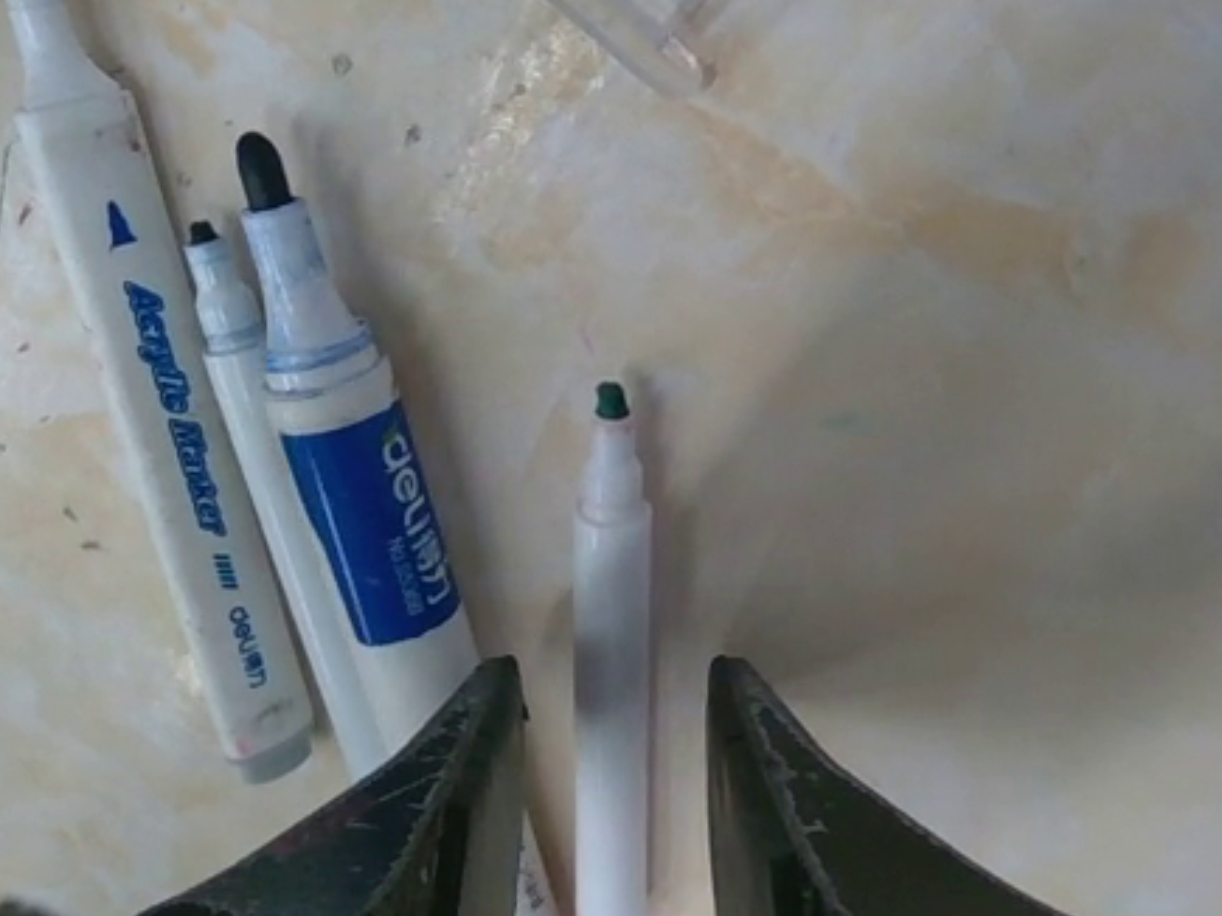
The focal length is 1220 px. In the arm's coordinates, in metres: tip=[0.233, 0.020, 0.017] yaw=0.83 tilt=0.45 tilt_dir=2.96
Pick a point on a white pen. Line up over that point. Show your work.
White pen: pixel (611, 509)
Where the gripper would land: (619, 673)
Offset right in the image ≈ 0.000 m
Offset up in the image ≈ 0.023 m
Image right, in the arm's axes = (cos(yaw), sin(yaw)) = (cos(0.83), sin(0.83)) = (0.675, 0.738)
Image up, in the arm's axes = (-sin(yaw), cos(yaw)) = (-0.738, 0.675)
Move = offset right × image right + offset up × image up = 0.000 × (0.675, 0.738) + 0.023 × (-0.738, 0.675) = (-0.017, 0.016) m
New position = tip + move = (0.233, 0.020) + (-0.017, 0.016) = (0.216, 0.036) m
Distance to move = √((-0.017)² + 0.016²) = 0.023 m
Lined up before the move (within 0.02 m)? 0.023 ≥ 0.02, so no
